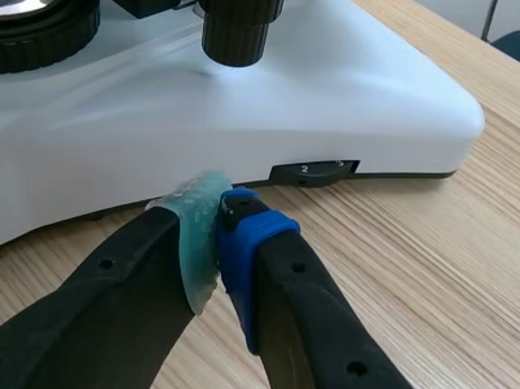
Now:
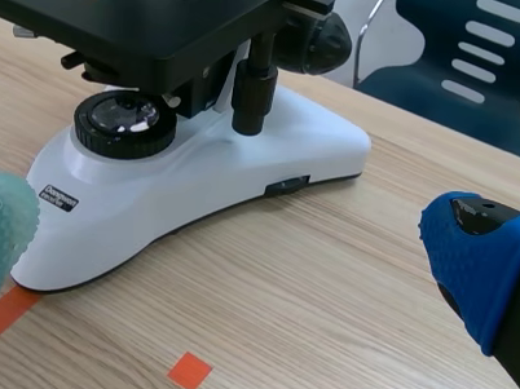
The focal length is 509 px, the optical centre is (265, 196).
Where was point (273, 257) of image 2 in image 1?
hidden
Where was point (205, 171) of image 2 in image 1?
[139, 120]
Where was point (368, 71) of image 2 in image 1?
[500, 33]
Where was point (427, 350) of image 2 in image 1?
out of view
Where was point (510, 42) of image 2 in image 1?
out of view
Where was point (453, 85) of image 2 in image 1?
out of view
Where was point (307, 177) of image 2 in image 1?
[353, 164]
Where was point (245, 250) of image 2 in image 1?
hidden
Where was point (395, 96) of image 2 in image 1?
out of view
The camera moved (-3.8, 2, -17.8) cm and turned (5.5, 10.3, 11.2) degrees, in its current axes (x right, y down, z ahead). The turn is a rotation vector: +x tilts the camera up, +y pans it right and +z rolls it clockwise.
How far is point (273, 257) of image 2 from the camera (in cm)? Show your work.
Same point in image 1: hidden, so can't triangulate
Depth by eye ~ 37.4 cm
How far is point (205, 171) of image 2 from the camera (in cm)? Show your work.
Same point in image 1: (139, 120)
Lens distortion: small
With the camera's turn undone = (139, 120) rotated by (-5.5, -10.3, -11.2) degrees = (30, 202)
Disparity in x = 30 - 205 = -175 px
Pixels from centre = 30 - 265 = -235 px
Depth = (focal length * move right - pixels from centre * move ahead) / disparity = (509 * (-3.8) - (-235) * (-17.8)) / (-175) = (-1934.2 - 4183) / (-175) = -6117.2 / (-175) = 35.0 cm
